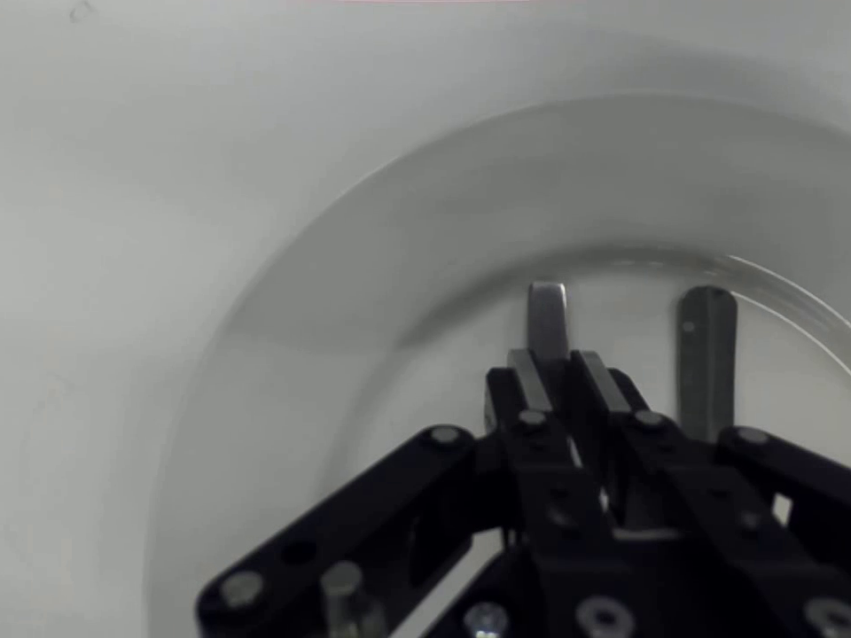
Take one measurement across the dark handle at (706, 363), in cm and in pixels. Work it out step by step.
Real size ≈ 1.6 cm
Endpoints: (676, 362), (735, 364)
Apparent size = sqrt((735 - 676)^2 + (364 - 362)^2) = 59 px
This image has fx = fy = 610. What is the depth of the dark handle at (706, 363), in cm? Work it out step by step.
Depth = focal length * real size / apparent size = 610 * 1.6 / 59 = 16.5 cm
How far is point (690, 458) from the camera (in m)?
0.109
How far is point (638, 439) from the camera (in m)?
0.116
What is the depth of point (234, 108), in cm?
19.4
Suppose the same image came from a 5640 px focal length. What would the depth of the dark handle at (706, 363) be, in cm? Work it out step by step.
Depth = focal length * real size / apparent size = 5640 * 1.6 / 59 = 152.9 cm
